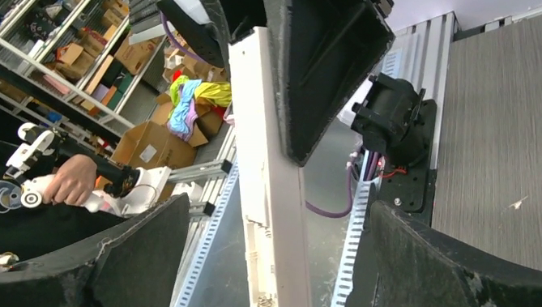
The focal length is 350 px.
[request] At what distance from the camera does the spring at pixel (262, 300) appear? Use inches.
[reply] 6.9 inches from the camera.
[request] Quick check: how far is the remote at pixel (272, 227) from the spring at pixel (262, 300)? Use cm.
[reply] About 4.3 centimeters.
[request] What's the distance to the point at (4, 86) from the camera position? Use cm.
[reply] Roughly 383.4 centimeters from the viewpoint.
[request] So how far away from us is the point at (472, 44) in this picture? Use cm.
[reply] It's roughly 58.1 centimeters from the lens.
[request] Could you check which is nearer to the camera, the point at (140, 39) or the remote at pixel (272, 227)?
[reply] The nearer one is the remote at pixel (272, 227).
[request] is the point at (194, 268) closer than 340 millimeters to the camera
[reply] no
